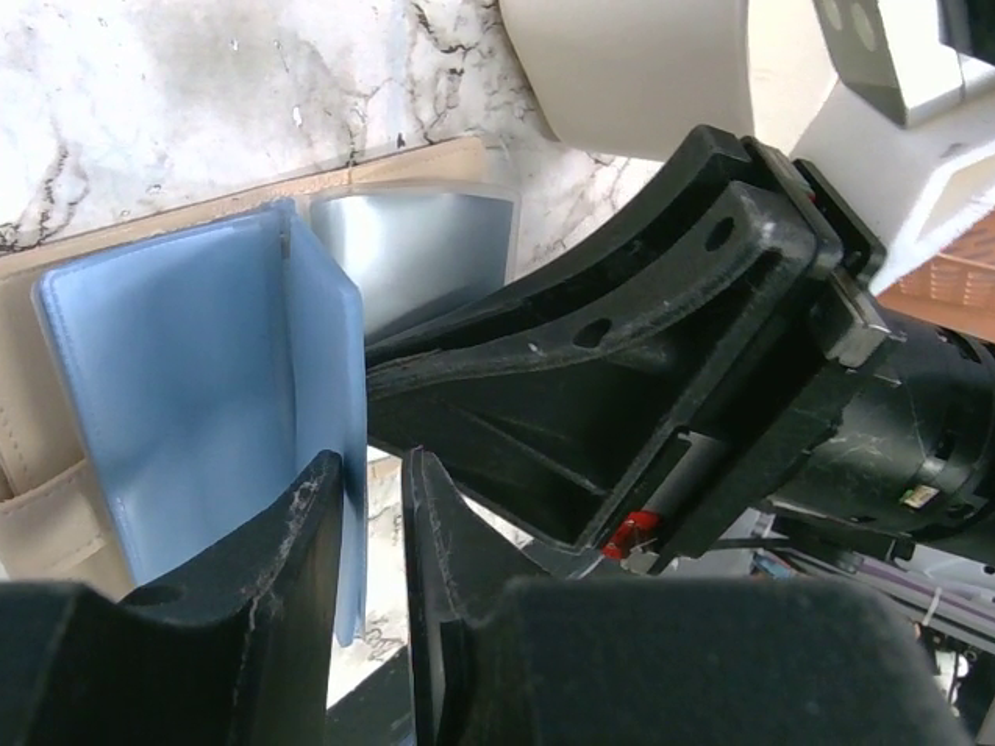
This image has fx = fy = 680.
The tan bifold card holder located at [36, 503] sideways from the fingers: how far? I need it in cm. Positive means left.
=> +7.2
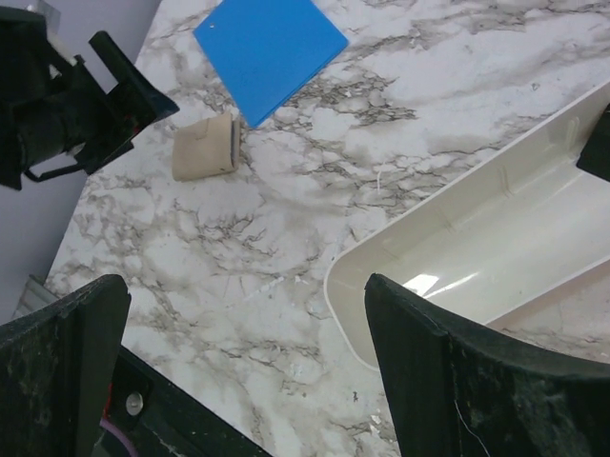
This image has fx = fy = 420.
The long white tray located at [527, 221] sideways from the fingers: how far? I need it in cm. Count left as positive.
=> -23.1
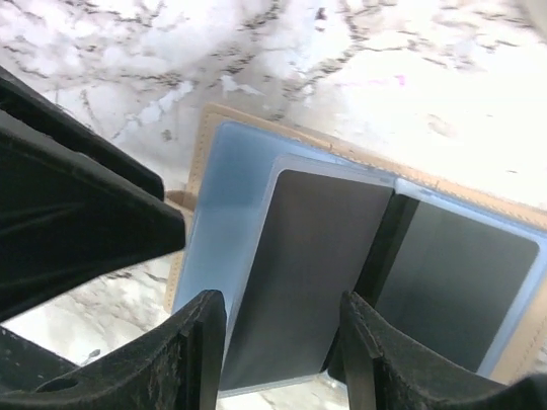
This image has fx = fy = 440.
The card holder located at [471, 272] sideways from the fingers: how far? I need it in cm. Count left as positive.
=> -7.3
